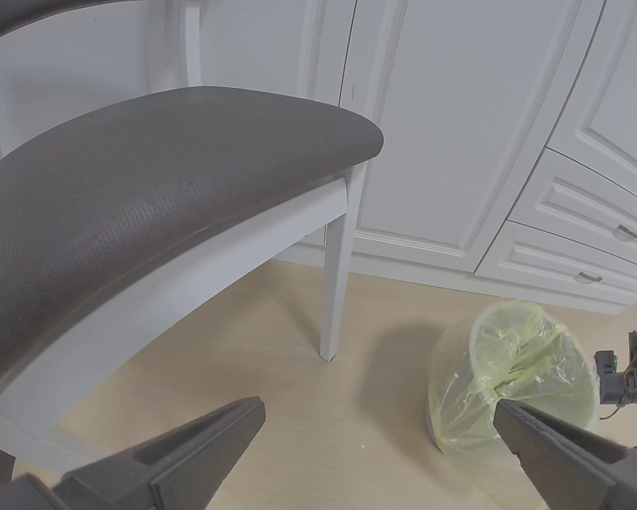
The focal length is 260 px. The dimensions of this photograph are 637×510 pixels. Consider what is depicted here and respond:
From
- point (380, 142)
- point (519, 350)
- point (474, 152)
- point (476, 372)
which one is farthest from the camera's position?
point (474, 152)

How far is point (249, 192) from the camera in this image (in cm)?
13.2

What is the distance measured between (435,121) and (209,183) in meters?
0.425

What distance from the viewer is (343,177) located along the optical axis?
248 mm

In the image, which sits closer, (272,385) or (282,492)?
(282,492)

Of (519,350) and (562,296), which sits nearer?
(519,350)

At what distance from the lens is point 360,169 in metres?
0.248

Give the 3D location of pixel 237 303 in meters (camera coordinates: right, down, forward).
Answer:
(-0.193, 0.111, 0.602)

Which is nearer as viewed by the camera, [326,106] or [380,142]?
[380,142]

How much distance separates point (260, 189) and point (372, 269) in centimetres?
56.5

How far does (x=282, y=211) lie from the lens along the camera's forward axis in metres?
0.202

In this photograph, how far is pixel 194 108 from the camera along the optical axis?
9.24 inches

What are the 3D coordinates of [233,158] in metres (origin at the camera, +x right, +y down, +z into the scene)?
(-0.046, -0.051, 0.133)

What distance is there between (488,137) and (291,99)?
14.07 inches

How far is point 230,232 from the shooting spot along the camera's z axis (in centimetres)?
16.9

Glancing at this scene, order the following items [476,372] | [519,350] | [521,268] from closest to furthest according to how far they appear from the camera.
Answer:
[476,372], [519,350], [521,268]

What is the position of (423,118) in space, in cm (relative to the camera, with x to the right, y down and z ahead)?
(17.2, -24.5, 39.7)

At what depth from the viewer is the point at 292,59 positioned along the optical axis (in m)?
0.381

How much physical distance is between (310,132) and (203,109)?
132mm

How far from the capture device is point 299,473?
0.338m

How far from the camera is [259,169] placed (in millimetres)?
134

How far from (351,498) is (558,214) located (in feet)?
2.357

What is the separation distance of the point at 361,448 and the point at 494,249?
1.760 ft
